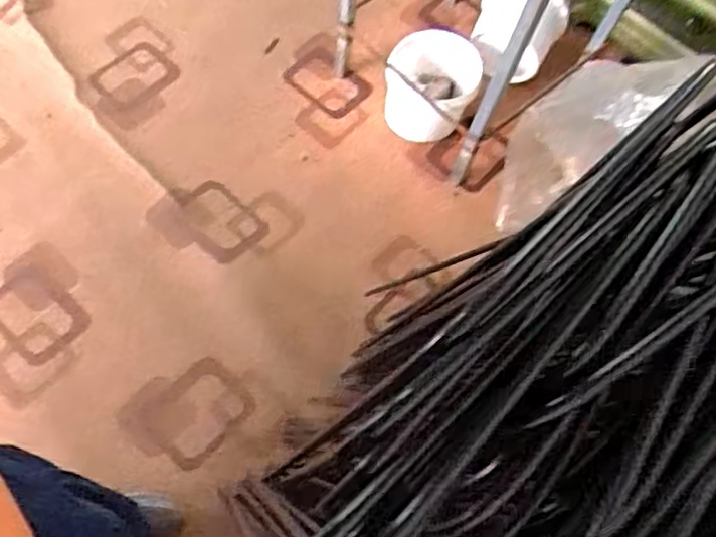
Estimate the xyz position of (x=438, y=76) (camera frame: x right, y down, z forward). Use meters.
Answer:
(0.158, -0.376, 1.292)

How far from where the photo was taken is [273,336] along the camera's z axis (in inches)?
45.57

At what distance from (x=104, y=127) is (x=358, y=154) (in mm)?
538

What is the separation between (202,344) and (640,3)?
1.15 metres

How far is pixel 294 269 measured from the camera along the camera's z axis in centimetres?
121.7

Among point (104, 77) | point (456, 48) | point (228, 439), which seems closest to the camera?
point (228, 439)

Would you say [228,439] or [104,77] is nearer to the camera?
[228,439]

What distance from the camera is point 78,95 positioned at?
1418 millimetres

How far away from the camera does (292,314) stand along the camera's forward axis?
3.859 ft

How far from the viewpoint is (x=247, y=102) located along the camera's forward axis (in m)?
1.34

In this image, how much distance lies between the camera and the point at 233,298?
46.41 inches

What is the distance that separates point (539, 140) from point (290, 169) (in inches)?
19.02

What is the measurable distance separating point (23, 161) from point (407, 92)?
802 millimetres

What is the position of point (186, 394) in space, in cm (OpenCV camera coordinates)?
(-30.1, 22.1, 113.4)

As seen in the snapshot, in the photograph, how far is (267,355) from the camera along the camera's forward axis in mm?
1150

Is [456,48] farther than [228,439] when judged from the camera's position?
Yes

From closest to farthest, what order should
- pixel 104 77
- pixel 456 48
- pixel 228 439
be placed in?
1. pixel 228 439
2. pixel 456 48
3. pixel 104 77

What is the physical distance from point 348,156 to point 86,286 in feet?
1.81

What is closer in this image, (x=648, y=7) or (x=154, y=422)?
(x=154, y=422)

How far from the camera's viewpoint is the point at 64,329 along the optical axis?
1165mm

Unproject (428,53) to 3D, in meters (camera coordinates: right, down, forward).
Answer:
(0.133, -0.405, 1.240)

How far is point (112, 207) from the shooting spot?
1248 mm

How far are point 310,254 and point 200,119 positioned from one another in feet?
1.25
